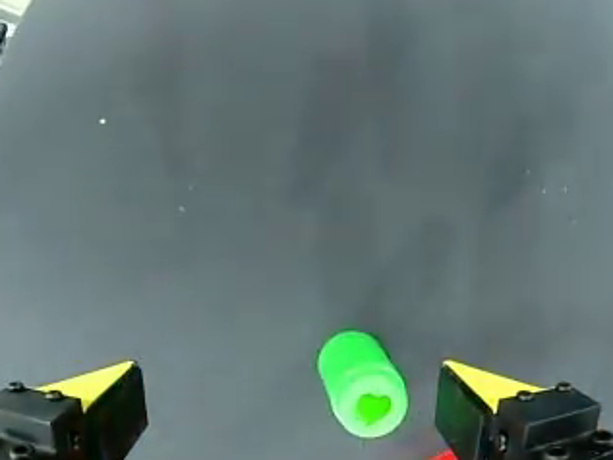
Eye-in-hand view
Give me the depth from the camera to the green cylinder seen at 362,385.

Approximately 11.3 centimeters.

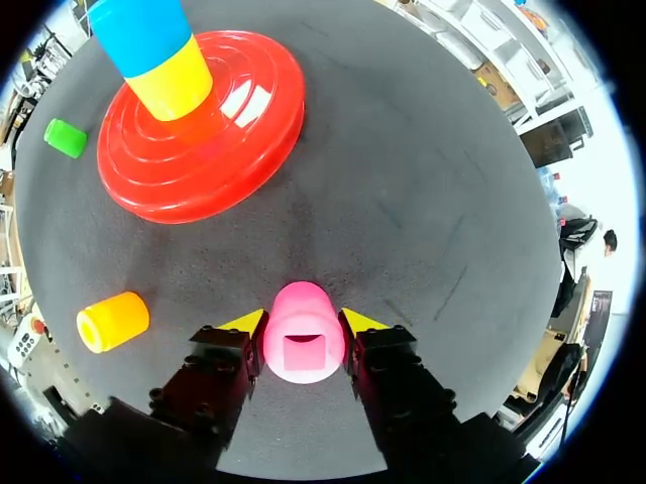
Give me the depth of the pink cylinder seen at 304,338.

Approximately 7.2 centimeters.

